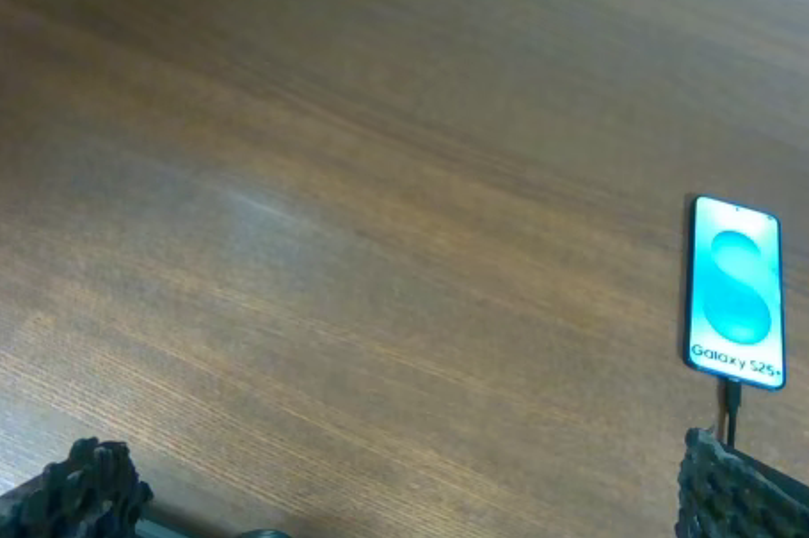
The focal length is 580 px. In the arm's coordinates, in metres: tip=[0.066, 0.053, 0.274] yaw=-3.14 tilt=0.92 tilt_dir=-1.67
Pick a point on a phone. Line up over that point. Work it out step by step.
Phone: at (735, 311)
Where the gripper would land: (348, 530)
Offset right in the image ≈ 0.288 m
Offset up in the image ≈ 0.160 m
Image right, in the arm's axes = (cos(yaw), sin(yaw)) = (cos(-3.14), sin(-3.14)) = (-1.000, -0.002)
Image up, in the arm's axes = (-sin(yaw), cos(yaw)) = (0.002, -1.000)
Move = offset right · image right + offset up · image up = 0.288 · (-1.000, -0.002) + 0.160 · (0.002, -1.000) = (-0.288, -0.161) m
Goal = tip + move = (0.066, 0.053) + (-0.288, -0.161) = (-0.222, -0.108) m
Length of the move = √((-0.288)² + (-0.161)²) = 0.330 m
Already lined up (within 0.02 m)? 0.330 ≥ 0.02, so no
